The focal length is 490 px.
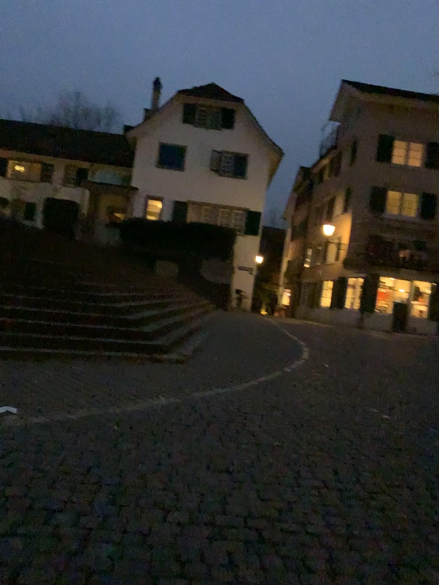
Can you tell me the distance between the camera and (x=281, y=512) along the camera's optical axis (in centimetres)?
287

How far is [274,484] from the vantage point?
326cm

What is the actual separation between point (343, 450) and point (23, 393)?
3092 mm

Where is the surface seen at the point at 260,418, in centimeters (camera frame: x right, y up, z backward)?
(42, -133, -490)

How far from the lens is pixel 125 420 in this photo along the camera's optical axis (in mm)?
4387

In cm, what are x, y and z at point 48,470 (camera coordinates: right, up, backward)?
(-108, -117, -307)

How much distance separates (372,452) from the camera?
417cm

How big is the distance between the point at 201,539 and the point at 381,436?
109 inches

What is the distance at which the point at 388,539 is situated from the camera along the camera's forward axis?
2.67m

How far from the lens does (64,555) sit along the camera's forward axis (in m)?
2.17

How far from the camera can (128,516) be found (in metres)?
2.60

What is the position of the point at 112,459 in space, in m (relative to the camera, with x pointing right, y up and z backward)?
(-0.75, -1.21, -3.40)

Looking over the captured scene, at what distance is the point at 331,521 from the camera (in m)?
2.81

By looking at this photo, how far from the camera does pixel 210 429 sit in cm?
438
